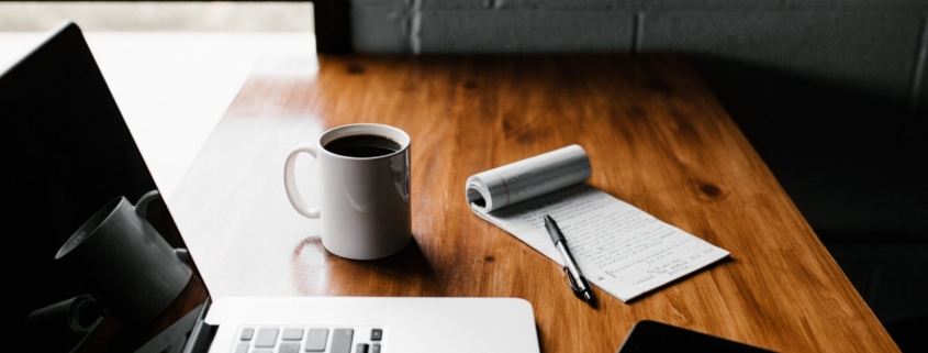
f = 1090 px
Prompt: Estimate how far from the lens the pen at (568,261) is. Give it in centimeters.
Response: 79.8

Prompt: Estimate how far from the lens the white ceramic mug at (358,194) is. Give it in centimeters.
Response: 77.5

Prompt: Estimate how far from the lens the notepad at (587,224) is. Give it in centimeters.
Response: 86.3

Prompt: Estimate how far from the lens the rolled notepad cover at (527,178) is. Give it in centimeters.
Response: 89.7

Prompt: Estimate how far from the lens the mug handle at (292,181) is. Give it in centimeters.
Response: 82.4

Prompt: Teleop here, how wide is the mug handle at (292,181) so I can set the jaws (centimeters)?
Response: 3.1

